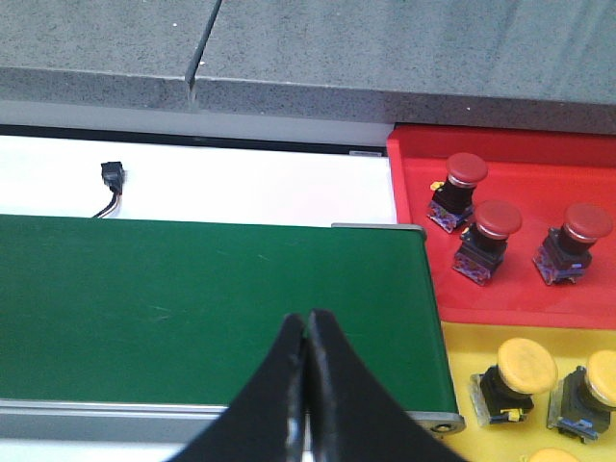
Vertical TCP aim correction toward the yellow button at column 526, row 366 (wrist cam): Down
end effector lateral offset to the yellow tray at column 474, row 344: 0.133 metres to the right
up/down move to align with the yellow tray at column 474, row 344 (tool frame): 0.160 metres down
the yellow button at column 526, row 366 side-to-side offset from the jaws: 0.138 metres to the right
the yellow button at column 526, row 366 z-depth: 0.306 metres
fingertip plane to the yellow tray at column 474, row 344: 0.232 metres
